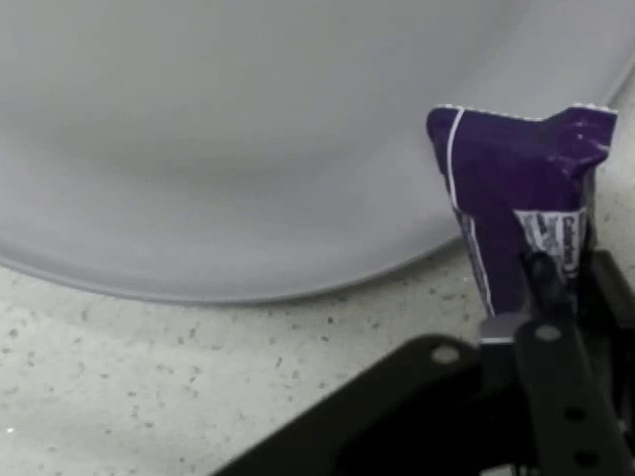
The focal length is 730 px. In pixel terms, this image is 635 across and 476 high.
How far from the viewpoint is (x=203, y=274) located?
229mm

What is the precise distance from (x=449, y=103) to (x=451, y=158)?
54mm

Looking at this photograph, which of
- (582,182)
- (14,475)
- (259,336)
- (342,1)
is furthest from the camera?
(14,475)

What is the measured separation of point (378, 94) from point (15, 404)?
163 mm

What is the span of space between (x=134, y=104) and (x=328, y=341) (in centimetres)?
9.7

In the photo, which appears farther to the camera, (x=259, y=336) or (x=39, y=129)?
(x=259, y=336)

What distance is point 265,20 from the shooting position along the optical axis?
20.4 cm

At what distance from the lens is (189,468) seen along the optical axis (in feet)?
0.90

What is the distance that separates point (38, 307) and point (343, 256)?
3.96 inches

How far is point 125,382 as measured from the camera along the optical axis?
0.855 feet

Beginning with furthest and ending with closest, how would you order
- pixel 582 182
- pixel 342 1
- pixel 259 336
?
pixel 259 336, pixel 342 1, pixel 582 182

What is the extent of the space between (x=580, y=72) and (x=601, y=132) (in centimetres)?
5.5

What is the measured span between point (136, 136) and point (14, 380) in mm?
99

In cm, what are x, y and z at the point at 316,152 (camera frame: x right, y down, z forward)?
(0.0, -2.5, 21.9)

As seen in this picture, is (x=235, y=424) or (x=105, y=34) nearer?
(x=105, y=34)

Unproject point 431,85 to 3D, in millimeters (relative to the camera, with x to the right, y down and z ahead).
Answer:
(33, -44, 208)

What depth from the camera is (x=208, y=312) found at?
0.813ft

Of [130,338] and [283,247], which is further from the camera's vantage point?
[130,338]

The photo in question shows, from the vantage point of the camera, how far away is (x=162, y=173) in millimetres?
225

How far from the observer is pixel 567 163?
0.15 m

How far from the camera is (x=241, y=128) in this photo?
8.58 inches

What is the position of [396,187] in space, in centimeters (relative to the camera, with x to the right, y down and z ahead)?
(2.4, -1.5, 21.8)

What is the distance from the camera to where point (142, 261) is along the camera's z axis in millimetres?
229
